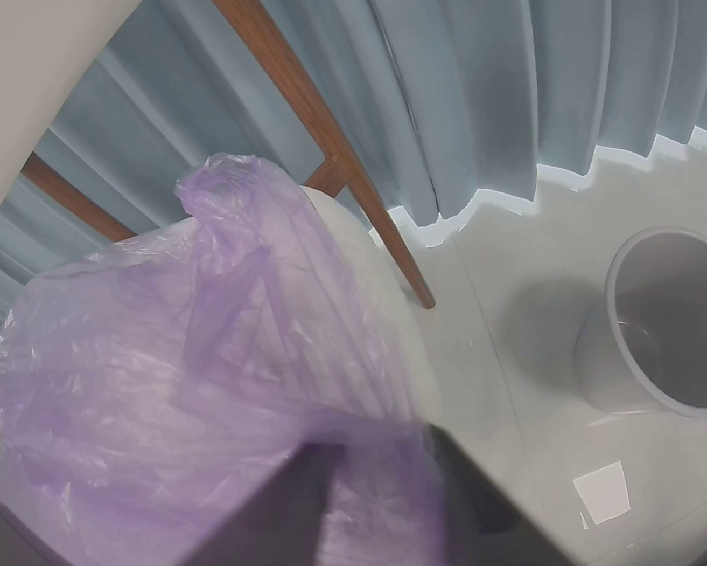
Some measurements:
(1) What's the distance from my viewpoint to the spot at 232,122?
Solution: In camera coordinates, the spot at 232,122 has a depth of 44.6 cm.
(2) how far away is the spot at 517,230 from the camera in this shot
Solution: The spot at 517,230 is at a depth of 57.0 cm.
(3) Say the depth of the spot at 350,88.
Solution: The depth of the spot at 350,88 is 42.4 cm.
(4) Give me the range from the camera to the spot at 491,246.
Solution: The spot at 491,246 sits 58.1 cm from the camera.
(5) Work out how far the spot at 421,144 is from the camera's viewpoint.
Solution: The range from the camera to the spot at 421,144 is 46.9 cm.
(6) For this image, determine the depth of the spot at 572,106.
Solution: The z-distance from the camera to the spot at 572,106 is 41.7 cm.
